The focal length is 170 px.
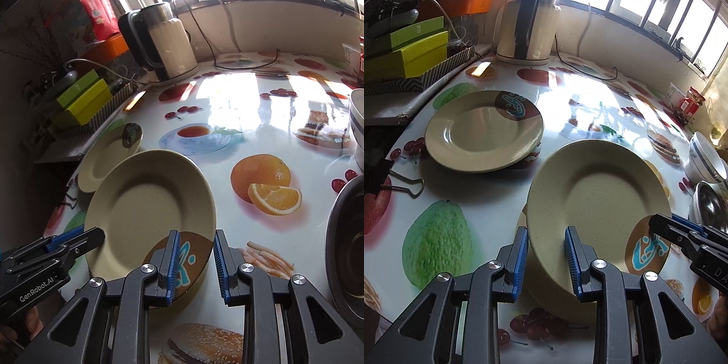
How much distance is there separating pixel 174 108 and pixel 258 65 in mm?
262

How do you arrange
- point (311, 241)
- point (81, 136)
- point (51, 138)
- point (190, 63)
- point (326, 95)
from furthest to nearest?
1. point (51, 138)
2. point (81, 136)
3. point (190, 63)
4. point (326, 95)
5. point (311, 241)

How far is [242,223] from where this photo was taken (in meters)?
0.148

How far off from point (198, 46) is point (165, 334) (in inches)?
28.97

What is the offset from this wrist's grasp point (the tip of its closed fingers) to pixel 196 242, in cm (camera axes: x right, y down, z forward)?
(-0.1, 0.0, -1.2)

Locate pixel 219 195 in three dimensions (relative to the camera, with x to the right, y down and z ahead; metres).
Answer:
(0.039, 0.014, 0.174)

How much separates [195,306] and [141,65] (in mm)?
437

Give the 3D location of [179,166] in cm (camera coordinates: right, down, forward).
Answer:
(-0.2, -1.3, 14.9)

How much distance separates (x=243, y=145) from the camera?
0.654 feet

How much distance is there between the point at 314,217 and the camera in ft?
0.398

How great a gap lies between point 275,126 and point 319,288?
0.649 feet

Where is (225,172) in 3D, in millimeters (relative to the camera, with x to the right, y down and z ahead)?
(48, -11, 188)

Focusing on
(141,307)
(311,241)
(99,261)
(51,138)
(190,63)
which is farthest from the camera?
(51,138)

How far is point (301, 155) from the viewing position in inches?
6.32

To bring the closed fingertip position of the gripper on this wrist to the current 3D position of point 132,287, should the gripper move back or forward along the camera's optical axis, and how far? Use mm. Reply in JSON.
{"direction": "back", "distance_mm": 62}

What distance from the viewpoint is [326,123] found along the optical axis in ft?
0.556

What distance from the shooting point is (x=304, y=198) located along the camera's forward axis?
0.444 feet

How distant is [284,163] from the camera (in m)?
0.165

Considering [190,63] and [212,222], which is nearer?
[212,222]

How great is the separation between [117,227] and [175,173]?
8.1cm

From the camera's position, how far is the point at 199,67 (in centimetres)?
43.5

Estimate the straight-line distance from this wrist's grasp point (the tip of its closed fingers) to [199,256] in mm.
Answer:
20

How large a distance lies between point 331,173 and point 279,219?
0.276ft

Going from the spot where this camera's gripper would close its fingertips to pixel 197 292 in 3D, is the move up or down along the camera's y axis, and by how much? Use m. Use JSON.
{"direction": "down", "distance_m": 0.053}

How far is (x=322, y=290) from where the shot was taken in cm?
8.3

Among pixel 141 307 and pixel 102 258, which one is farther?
pixel 102 258

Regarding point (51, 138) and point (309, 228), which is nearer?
point (309, 228)
